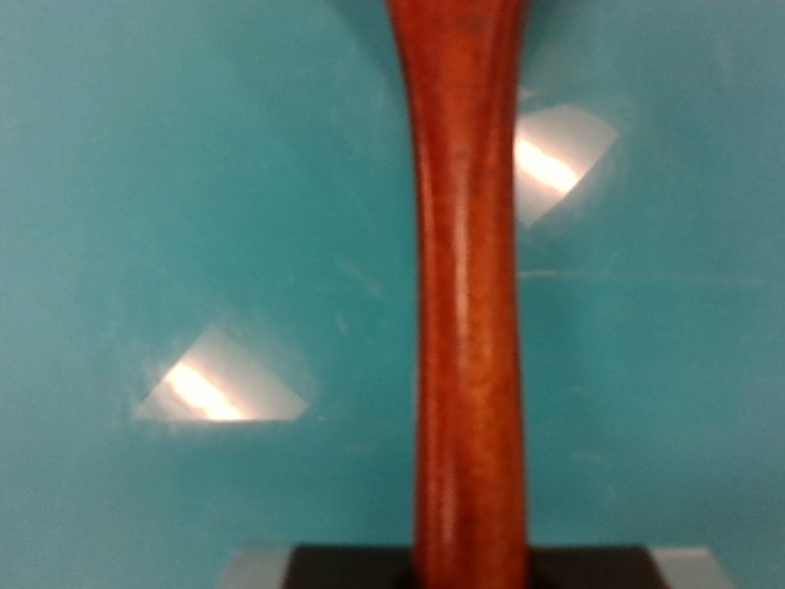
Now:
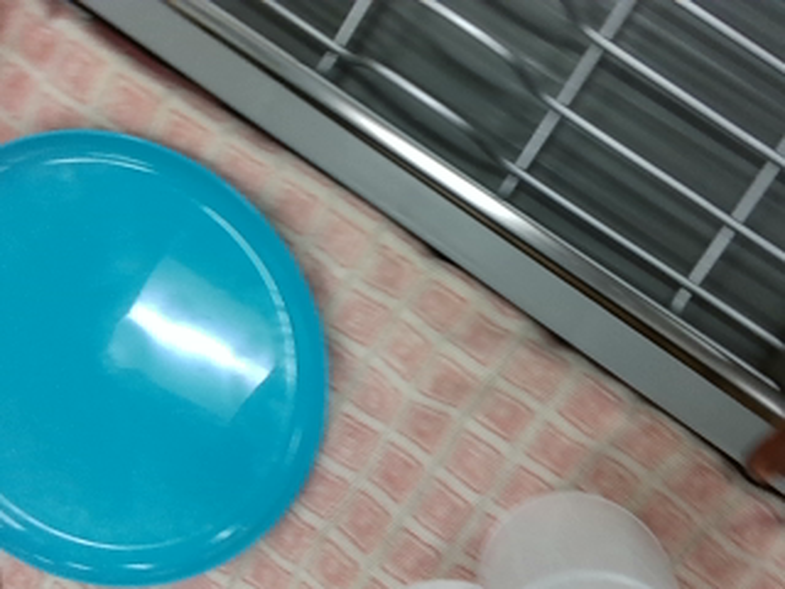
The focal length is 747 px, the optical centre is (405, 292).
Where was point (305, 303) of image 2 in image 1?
out of view
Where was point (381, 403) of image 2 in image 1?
out of view
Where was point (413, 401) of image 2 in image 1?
out of view
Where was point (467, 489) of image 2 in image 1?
out of view
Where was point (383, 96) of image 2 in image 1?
out of view
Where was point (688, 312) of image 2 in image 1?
out of view
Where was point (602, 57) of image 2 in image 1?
out of view
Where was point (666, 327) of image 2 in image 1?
out of view
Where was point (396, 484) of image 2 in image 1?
out of view
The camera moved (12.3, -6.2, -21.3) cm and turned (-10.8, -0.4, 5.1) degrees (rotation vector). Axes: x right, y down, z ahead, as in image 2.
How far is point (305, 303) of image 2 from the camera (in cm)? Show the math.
Match in image 1: out of view, so can't triangulate
Estimated depth ≈ 27.7 cm
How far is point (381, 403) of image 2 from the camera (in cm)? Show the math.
Match in image 1: out of view, so can't triangulate
Estimated depth ≈ 28.7 cm
